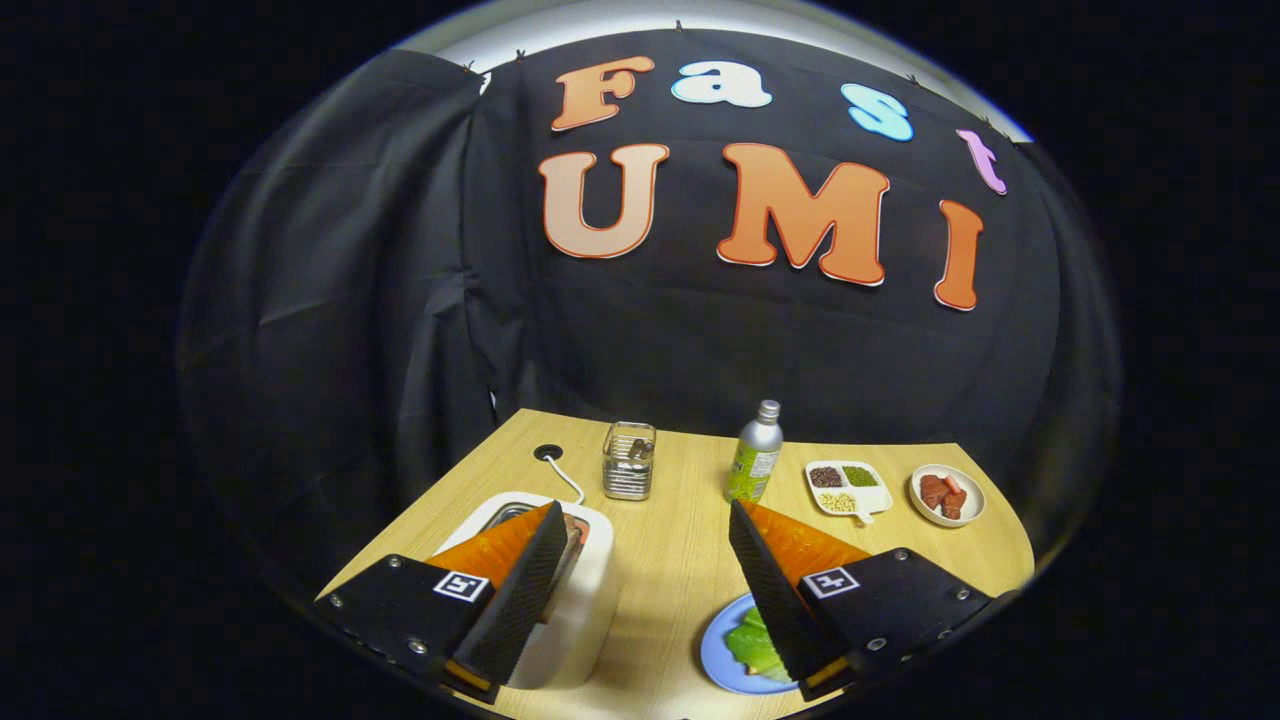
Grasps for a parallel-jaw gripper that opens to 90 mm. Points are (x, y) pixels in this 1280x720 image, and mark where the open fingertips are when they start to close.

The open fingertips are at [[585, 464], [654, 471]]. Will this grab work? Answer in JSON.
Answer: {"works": false, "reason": "misses"}

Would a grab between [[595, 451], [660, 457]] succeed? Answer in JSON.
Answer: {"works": true}

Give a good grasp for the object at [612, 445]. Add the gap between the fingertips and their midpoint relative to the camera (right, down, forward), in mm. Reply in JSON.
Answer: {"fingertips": [[602, 441], [659, 443]], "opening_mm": 87, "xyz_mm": [-27, 120, 484]}

